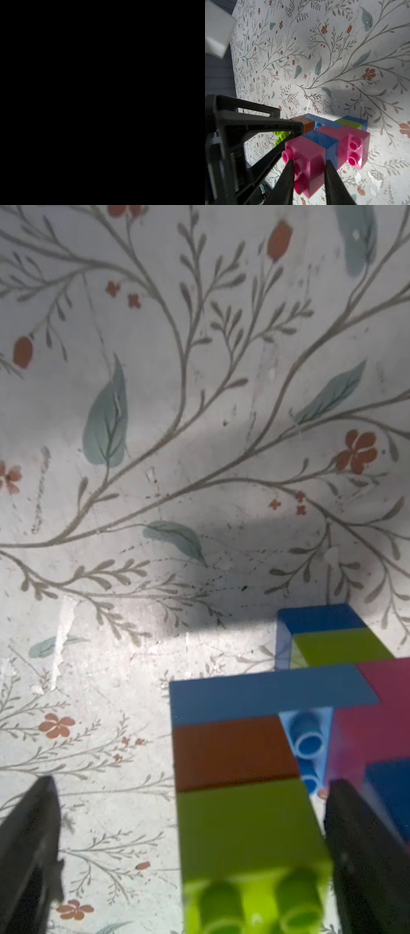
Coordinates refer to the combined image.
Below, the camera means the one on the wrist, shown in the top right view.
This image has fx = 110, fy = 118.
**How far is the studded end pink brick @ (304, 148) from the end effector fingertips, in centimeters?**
The studded end pink brick @ (304, 148) lies roughly 1.6 centimeters from the fingertips.

